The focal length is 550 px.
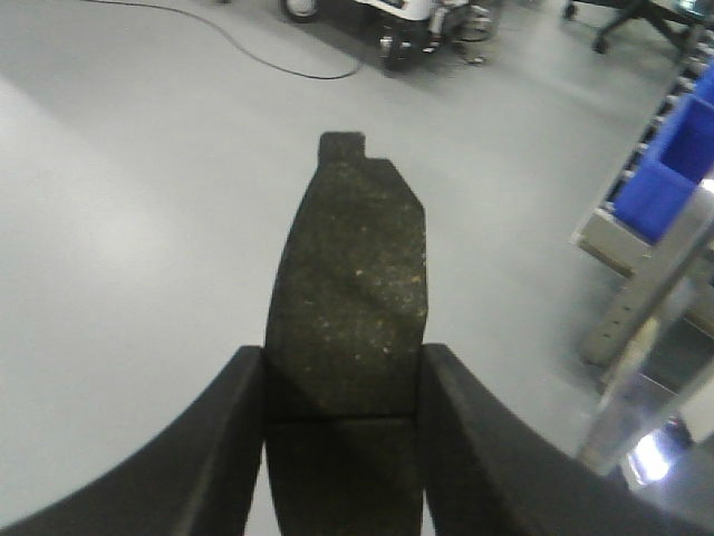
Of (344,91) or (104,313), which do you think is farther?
(344,91)

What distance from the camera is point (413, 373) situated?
0.388ft

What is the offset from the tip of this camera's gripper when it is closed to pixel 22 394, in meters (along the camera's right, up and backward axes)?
(-0.646, -0.273, -1.006)

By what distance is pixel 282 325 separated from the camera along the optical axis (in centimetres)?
11.8

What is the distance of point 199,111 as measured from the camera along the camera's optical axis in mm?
1862

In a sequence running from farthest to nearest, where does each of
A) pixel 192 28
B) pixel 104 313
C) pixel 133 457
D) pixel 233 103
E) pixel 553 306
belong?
pixel 192 28 → pixel 233 103 → pixel 553 306 → pixel 104 313 → pixel 133 457

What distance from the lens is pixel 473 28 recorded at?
2445 mm

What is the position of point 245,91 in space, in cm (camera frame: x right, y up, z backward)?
(-34.3, 55.2, -197.6)

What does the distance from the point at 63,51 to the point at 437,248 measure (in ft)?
5.050

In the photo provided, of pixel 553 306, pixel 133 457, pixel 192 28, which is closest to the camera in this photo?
pixel 133 457

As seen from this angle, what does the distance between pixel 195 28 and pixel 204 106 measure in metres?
0.557

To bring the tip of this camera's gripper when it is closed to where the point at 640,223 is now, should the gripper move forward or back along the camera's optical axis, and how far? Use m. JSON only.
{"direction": "forward", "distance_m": 1.057}

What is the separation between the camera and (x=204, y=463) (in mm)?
76

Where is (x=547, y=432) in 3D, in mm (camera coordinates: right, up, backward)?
(452, -412, -1218)

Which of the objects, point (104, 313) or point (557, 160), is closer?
point (104, 313)

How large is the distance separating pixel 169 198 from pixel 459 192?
87.9 cm

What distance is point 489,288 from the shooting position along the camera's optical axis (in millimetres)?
1483

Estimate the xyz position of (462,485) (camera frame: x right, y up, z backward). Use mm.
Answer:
(18, -36, -83)

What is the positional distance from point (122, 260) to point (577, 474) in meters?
1.439

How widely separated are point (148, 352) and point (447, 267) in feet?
2.609

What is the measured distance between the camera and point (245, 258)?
143.3 cm

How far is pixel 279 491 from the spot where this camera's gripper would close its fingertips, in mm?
28

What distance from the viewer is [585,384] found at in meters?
1.314

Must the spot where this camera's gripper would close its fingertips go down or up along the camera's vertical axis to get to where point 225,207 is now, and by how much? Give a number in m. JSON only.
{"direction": "up", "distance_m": 0.138}

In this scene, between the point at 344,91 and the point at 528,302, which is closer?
the point at 528,302

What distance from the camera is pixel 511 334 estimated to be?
138.8cm

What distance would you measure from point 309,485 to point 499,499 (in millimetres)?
63
